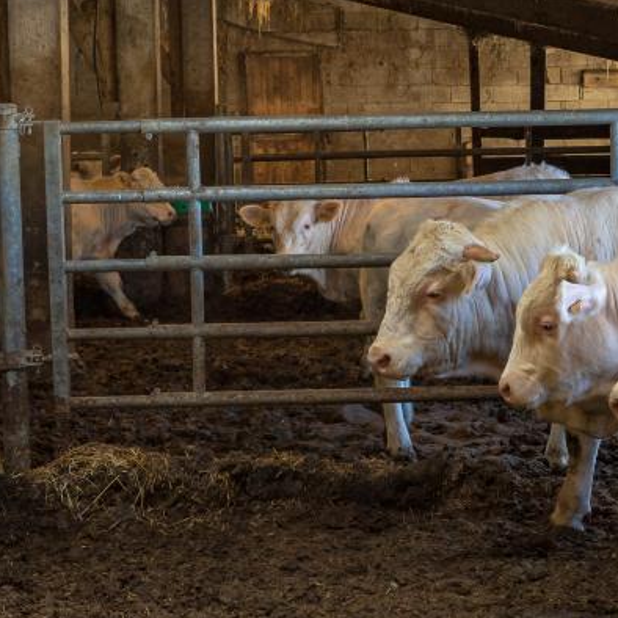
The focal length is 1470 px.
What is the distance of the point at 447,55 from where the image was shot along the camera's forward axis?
23.6m

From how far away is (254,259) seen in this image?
6.48 m

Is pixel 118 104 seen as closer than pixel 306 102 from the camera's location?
Yes

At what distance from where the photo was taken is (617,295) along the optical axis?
4987 millimetres

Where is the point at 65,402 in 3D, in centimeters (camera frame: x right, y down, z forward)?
(-106, 40, 645)

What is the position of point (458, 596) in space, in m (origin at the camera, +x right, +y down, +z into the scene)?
(0.49, 0.93, 4.77)

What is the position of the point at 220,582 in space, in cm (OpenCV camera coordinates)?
(-30, 94, 509)

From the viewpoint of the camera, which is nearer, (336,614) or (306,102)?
(336,614)

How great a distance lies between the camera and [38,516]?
19.4ft

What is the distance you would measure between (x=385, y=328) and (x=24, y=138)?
10.8ft

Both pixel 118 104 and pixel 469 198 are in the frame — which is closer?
pixel 469 198

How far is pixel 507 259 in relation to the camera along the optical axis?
5868mm

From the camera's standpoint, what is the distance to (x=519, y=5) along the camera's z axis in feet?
45.3

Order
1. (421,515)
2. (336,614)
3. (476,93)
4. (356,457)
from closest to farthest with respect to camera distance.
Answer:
(336,614) < (421,515) < (356,457) < (476,93)

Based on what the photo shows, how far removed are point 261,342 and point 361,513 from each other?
469 centimetres

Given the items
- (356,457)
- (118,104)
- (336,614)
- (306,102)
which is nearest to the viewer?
(336,614)

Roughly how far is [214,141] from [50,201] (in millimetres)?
8643

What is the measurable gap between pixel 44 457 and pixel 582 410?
274 cm

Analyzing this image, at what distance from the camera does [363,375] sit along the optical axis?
29.5 feet

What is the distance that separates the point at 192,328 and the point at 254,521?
3.15 ft

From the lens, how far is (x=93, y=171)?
44.0 feet

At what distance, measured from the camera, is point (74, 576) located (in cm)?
524

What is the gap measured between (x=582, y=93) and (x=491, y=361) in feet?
60.8
